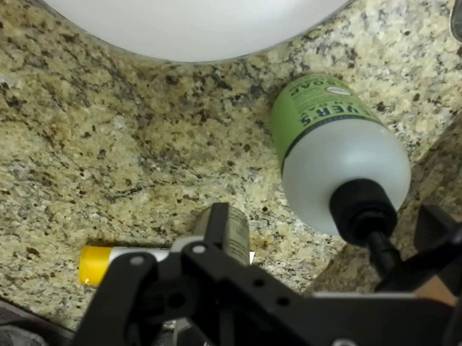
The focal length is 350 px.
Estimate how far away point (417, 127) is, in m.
0.292
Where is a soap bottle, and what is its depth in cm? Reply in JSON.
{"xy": [341, 154], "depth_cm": 16.7}
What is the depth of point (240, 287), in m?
0.089
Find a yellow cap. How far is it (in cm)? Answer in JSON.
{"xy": [96, 253], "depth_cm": 32.2}
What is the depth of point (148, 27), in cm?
24.9
